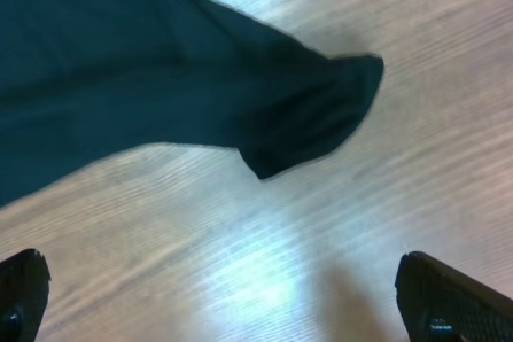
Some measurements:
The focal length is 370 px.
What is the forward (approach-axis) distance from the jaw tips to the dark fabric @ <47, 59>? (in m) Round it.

0.26 m

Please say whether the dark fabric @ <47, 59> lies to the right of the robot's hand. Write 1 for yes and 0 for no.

0

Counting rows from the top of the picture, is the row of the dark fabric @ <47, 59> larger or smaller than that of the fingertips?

smaller

